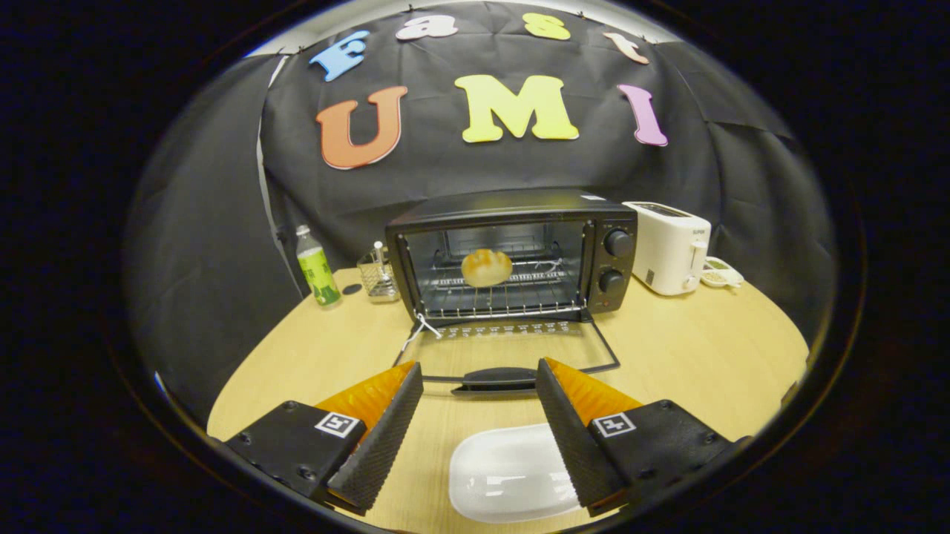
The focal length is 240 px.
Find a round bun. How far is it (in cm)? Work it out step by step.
Pixel: (486, 267)
Edges: (462, 271), (512, 263)
Apparent size = √((512 - 462)² + (271 - 263)²) = 51 px
Real size ≈ 7.5 cm
Depth = focal length × real size / apparent size = 240 × 7.5 / 51 = 35.3 cm
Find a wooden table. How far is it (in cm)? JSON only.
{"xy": [668, 348], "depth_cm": 25.1}
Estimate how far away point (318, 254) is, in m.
0.399
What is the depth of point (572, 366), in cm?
27.0
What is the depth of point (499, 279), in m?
0.358
